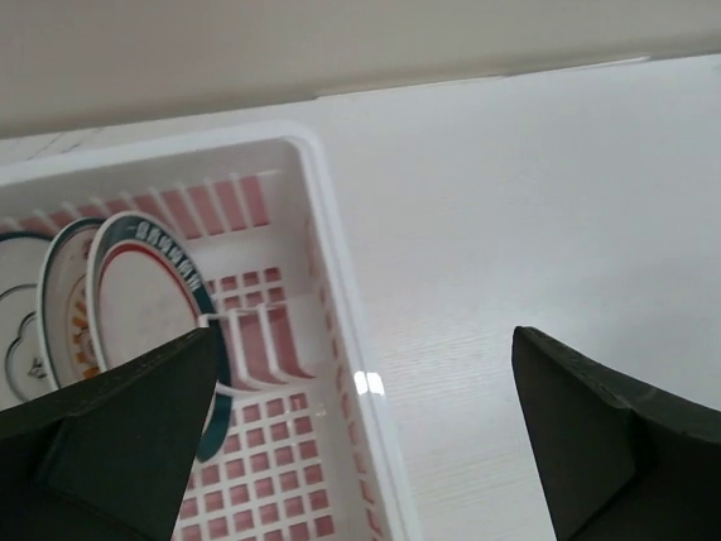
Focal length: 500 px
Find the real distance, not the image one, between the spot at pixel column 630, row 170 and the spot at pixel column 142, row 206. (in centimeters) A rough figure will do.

about 50 cm

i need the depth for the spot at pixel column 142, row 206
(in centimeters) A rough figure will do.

about 39 cm

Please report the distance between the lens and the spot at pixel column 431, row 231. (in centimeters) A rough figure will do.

about 50 cm

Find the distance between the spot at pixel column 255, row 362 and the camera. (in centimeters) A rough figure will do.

about 39 cm

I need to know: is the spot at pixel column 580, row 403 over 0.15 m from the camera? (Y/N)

N

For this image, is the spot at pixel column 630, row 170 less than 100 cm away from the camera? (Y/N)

Y

